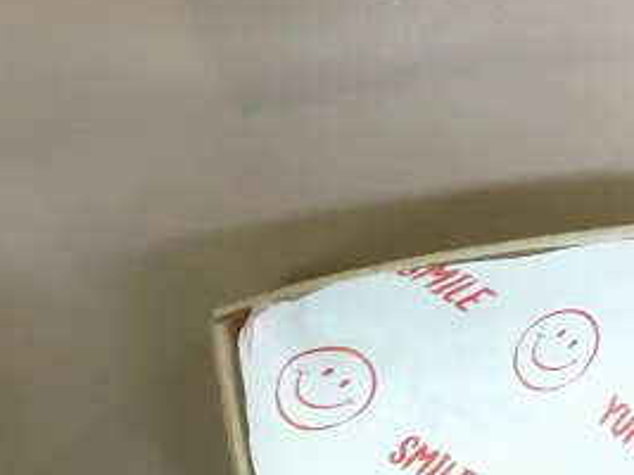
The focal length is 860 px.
Where along the depth axis is pixel (x=568, y=62), counting from the camera? Answer: approximately 5.8 inches
Estimate depth: pixel (x=41, y=473). Answer: approximately 6.1 inches
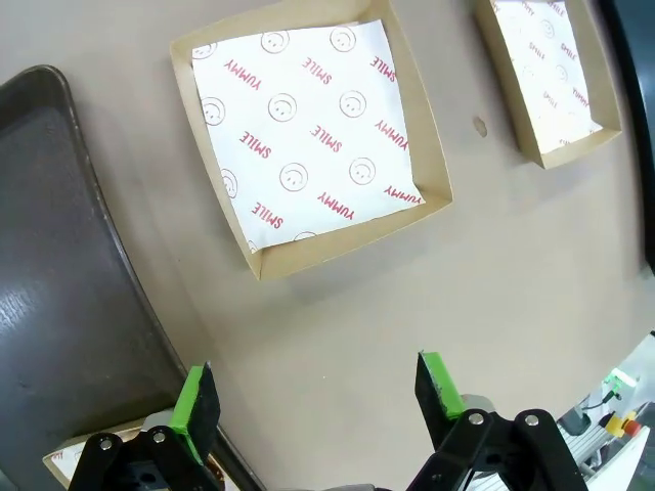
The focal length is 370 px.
Where along the depth axis is pixel (x=141, y=386), counting from the camera? Answer: approximately 8.8 inches
Estimate depth: pixel (x=262, y=140). Answer: approximately 8.6 inches
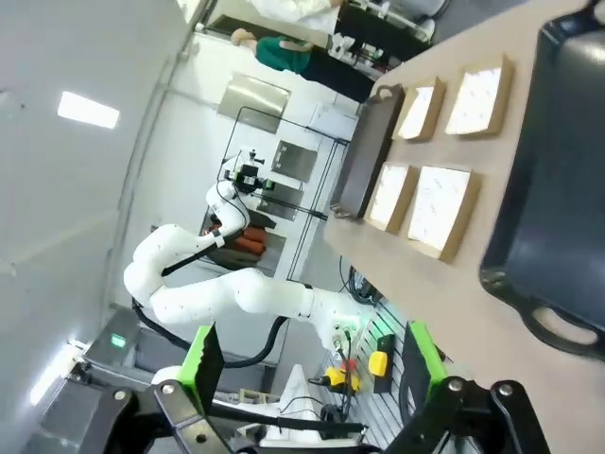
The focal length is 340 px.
Where along the depth axis is pixel (x=288, y=148), counting from the camera? Answer: approximately 169.2 inches
Estimate depth: pixel (x=249, y=345). Answer: approximately 180.5 inches
